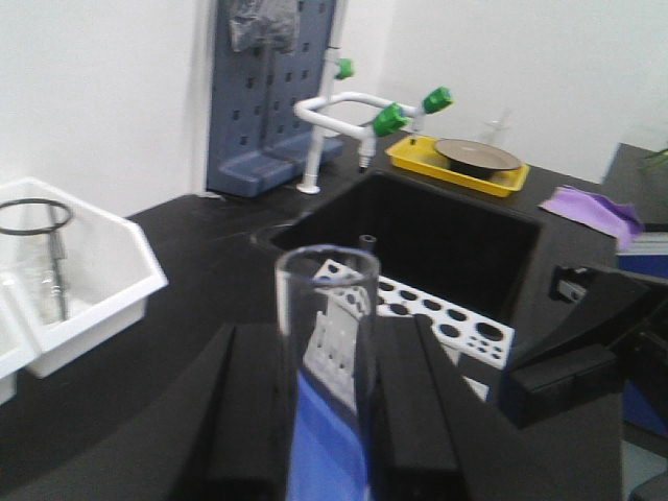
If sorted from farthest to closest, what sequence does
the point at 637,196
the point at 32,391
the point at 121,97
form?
the point at 637,196
the point at 121,97
the point at 32,391

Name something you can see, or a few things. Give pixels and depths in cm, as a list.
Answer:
- rack (449, 318): 55.5 cm
- sink (438, 229): 118.5 cm
- test tube (323, 314): 10.2 cm

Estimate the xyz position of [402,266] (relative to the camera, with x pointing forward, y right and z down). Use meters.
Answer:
(1.246, 0.190, 0.092)

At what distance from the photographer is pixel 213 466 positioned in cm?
7.6

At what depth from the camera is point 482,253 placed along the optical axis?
1141mm

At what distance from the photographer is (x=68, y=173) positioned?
2.332 ft

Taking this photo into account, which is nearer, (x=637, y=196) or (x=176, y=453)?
(x=176, y=453)

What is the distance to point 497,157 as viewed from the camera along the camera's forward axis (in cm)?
134.7

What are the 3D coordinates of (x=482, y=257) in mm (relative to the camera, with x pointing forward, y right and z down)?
(1143, 351, 63)

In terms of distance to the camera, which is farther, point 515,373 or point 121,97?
point 121,97

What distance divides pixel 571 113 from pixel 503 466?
4.820ft

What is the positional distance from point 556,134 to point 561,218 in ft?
1.191

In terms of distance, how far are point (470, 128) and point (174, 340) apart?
1.169 metres

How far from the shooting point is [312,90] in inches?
46.91

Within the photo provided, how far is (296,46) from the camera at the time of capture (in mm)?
1062

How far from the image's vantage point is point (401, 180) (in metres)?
1.199

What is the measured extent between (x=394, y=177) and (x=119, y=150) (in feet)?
2.086

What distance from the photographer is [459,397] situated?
8.6 centimetres
